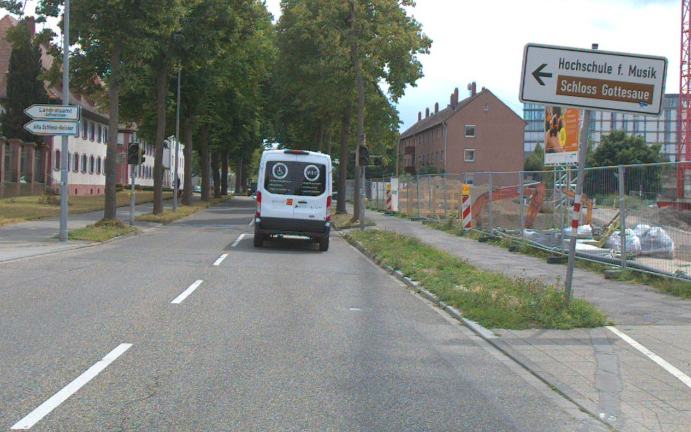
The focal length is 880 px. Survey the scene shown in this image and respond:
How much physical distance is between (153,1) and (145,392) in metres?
20.9

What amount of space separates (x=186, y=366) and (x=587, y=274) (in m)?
11.4

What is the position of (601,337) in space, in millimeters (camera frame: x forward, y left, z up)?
(9814, -2808, -1270)

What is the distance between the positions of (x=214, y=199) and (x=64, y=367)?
62.5 m

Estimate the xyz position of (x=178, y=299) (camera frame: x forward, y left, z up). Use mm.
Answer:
(11822, 2244, -1073)

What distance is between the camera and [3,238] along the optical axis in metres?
23.1

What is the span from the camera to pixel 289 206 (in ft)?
72.5

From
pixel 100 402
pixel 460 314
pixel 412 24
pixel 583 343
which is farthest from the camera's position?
pixel 412 24

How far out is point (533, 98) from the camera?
35.9 ft

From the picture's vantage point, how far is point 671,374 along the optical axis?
7.94 m

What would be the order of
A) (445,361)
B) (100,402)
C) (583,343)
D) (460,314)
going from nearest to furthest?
1. (100,402)
2. (445,361)
3. (583,343)
4. (460,314)

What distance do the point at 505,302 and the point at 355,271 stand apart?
7.03 metres

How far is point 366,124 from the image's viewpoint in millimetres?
44475

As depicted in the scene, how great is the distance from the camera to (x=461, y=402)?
666cm

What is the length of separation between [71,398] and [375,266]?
14.1 metres

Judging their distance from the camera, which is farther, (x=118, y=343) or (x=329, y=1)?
(x=329, y=1)

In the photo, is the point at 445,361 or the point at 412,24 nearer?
the point at 445,361

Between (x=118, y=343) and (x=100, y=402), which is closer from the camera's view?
(x=100, y=402)

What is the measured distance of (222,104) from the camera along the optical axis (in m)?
62.2

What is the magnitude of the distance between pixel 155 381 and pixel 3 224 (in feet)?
77.7

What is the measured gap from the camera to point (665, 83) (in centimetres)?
1088

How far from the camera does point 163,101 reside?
39366mm

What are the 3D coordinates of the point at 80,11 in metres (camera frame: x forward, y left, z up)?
(26.22, 8.00, 5.87)
